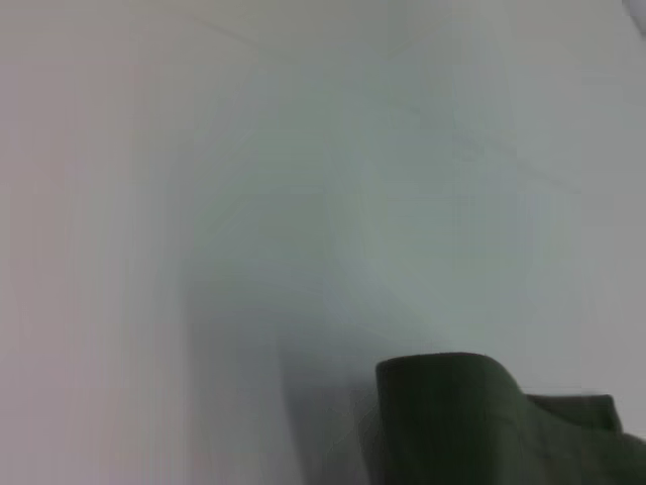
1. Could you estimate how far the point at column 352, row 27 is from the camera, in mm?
approximately 387 mm
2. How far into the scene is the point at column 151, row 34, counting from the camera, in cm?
approximately 27.4 cm
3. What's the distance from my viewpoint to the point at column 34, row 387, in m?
approximately 0.173 m
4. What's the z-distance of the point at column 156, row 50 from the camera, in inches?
approximately 10.7 in
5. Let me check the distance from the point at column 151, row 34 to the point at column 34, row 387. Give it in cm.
approximately 16.7 cm
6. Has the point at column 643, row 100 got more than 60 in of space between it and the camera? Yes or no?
no
